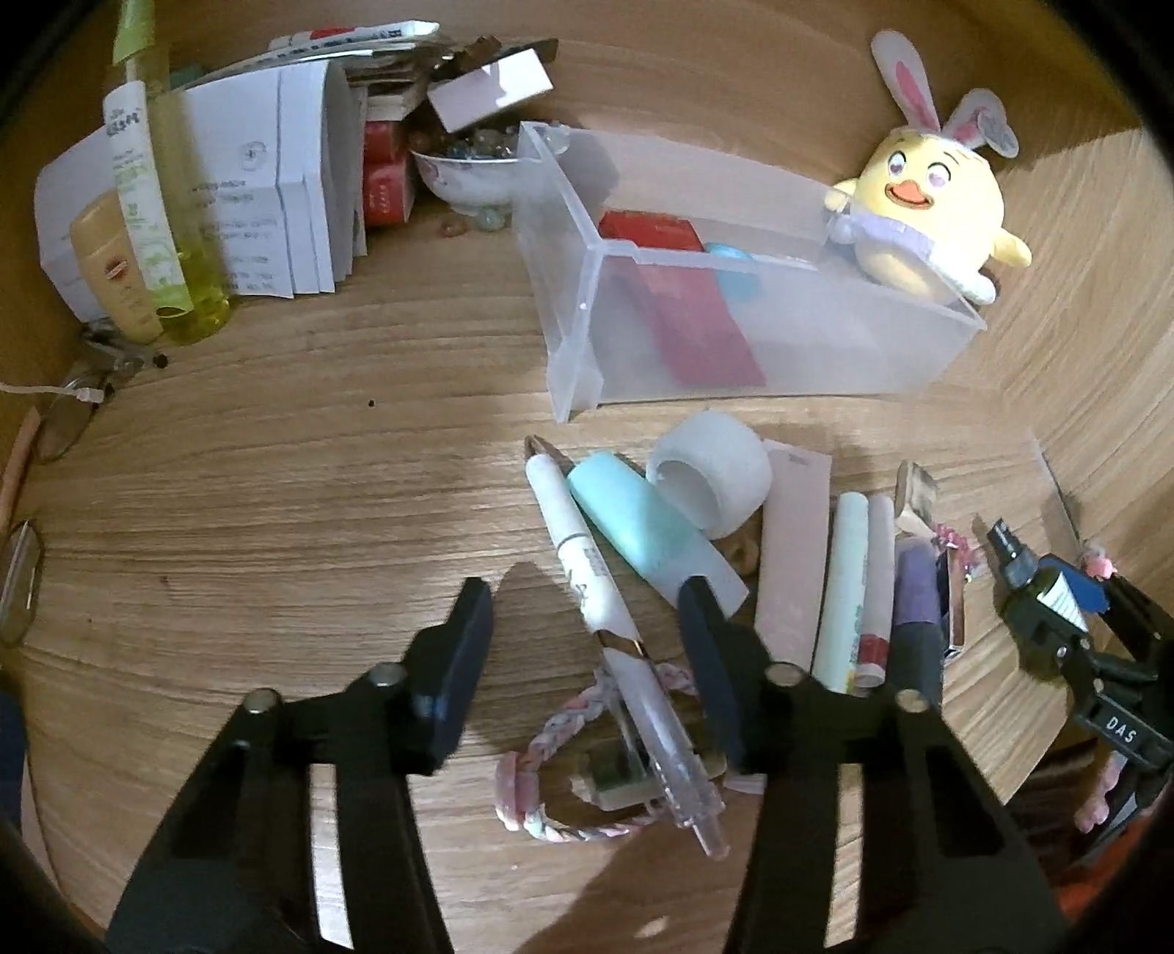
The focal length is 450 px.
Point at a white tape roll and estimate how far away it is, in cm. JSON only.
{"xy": [716, 478], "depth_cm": 13.1}
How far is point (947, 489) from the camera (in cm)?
19.8
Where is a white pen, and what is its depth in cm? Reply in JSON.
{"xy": [580, 566], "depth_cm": 12.1}
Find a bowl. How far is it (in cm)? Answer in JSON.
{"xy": [470, 173], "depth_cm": 21.8}
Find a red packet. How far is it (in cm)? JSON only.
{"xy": [698, 331], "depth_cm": 15.5}
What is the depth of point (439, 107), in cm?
19.3
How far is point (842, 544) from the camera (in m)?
0.150
